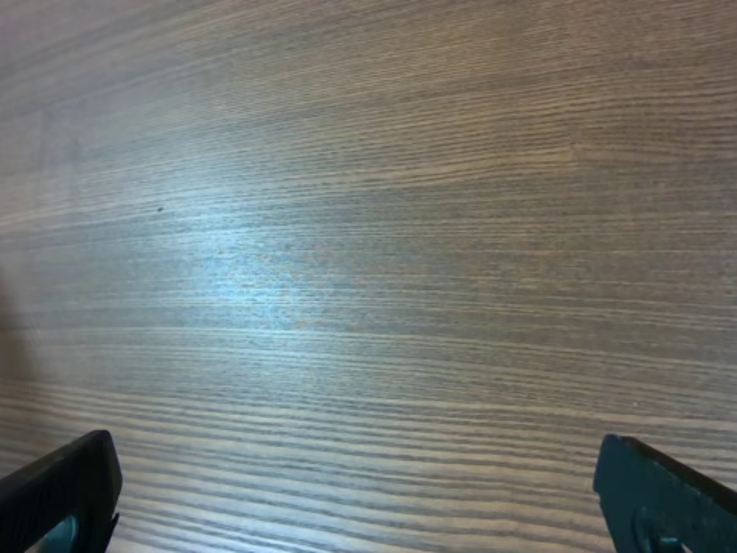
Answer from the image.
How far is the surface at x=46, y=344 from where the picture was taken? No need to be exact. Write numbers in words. three hundred seventy-four millimetres
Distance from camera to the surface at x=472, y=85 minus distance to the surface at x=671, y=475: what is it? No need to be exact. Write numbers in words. two hundred millimetres
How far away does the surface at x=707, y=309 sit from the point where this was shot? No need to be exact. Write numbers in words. two hundred twenty-two millimetres
